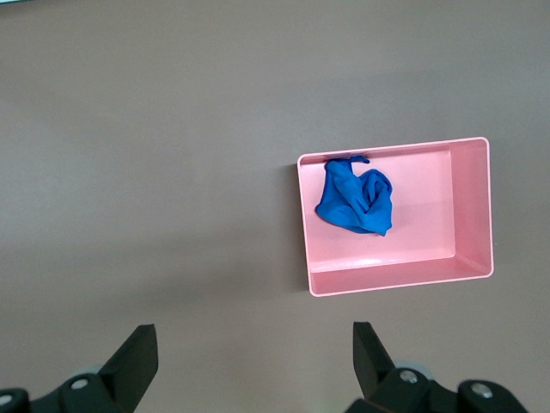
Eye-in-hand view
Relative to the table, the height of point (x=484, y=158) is 0.08 m.
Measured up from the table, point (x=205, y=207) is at 0.00 m.
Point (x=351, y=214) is 0.05 m above the table.
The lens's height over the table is 0.64 m.
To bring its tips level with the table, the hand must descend 0.49 m.
